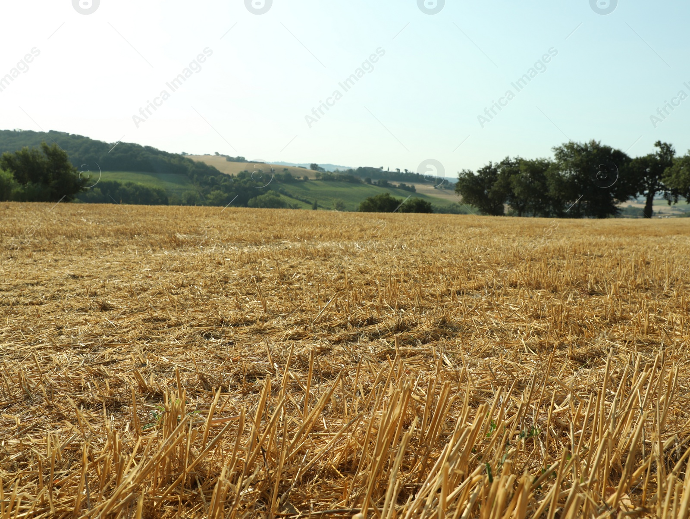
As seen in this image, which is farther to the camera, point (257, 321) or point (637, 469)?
point (257, 321)

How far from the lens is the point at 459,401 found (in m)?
2.59

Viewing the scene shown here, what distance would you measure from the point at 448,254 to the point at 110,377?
763 cm

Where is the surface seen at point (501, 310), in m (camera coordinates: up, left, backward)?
(-0.59, -1.80, -4.68)

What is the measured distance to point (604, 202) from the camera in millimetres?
53688

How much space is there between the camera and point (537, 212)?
58000 millimetres

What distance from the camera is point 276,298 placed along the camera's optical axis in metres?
5.16

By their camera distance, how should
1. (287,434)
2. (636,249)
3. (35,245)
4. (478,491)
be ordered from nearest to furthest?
(478,491) < (287,434) < (35,245) < (636,249)

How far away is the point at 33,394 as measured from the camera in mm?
2646

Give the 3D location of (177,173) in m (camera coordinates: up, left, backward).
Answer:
(14.32, 27.96, -68.12)

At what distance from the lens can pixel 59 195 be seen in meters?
45.0

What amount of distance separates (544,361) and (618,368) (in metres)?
0.49

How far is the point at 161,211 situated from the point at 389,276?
727 inches

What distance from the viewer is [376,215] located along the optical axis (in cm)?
2719

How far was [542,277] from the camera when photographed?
6.11m

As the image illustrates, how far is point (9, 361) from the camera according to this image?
316 centimetres

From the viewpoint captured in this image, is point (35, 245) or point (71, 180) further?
point (71, 180)

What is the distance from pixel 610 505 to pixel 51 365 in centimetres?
360

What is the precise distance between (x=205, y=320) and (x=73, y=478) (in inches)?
97.4

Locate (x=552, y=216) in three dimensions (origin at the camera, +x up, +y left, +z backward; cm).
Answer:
(617, -2985, -5853)

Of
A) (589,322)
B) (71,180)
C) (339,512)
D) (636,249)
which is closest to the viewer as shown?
(339,512)

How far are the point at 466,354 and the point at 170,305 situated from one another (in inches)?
132
